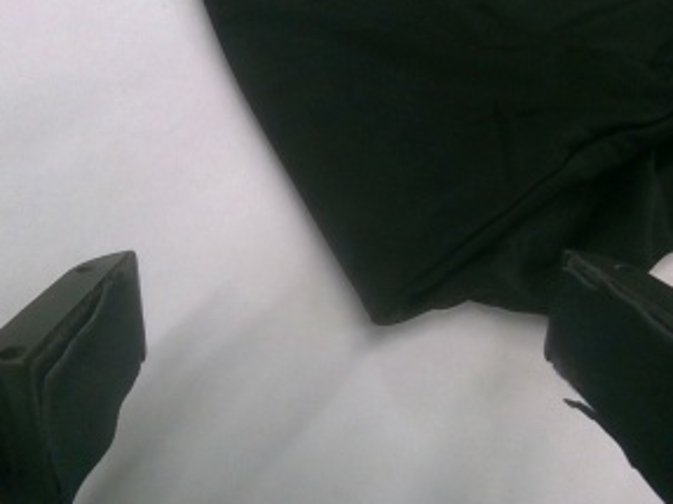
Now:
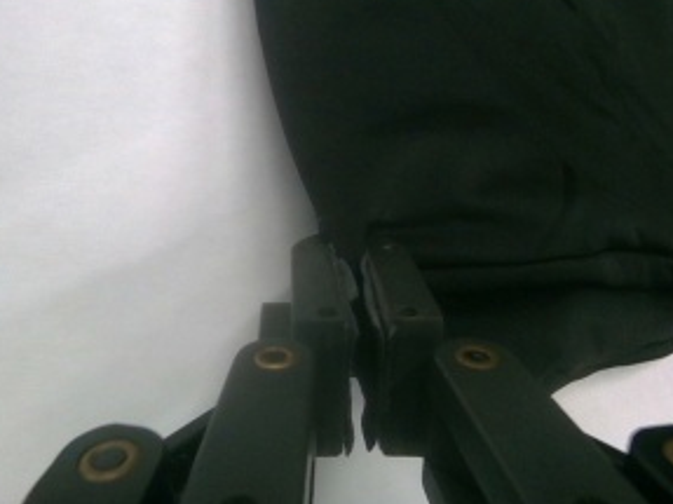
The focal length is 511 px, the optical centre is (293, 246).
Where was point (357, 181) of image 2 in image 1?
[341, 221]
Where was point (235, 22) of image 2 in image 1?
[213, 101]
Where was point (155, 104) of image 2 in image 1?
[151, 183]
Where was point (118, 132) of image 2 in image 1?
[121, 213]
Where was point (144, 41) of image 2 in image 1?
[135, 131]
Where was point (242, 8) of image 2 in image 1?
[218, 87]
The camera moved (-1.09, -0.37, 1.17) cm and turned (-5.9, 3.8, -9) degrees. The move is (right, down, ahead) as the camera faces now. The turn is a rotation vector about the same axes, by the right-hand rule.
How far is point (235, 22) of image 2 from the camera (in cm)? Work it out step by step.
In image 1: (213, 101)
Lens distortion: small
Without the rotation = (213, 101) rotated by (5.9, -3.8, 9) degrees = (204, 26)
Disparity in x = 204 − 235 = -31 px
Pixels from centre = 204 − 293 = -89 px
Depth = (focal length × move right − pixels from centre × move ahead) ÷ disparity = (511 × (-1.09) − (-89) × 1.17) ÷ (-31) = (-556.99 − (-104.13)) ÷ (-31) = -452.86 ÷ (-31) = 14.6 cm
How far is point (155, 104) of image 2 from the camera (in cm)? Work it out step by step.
In image 1: (151, 183)
Lens distortion: small
Without the rotation = (151, 183) rotated by (5.9, -3.8, 9) degrees = (127, 102)
Disparity in x = 127 − 155 = -28 px
Pixels from centre = 127 − 293 = -166 px
Depth = (focal length × move right − pixels from centre × move ahead) ÷ disparity = (511 × (-1.09) − (-166) × 1.17) ÷ (-28) = (-556.99 − (-194.22)) ÷ (-28) = -362.77 ÷ (-28) = 13.0 cm
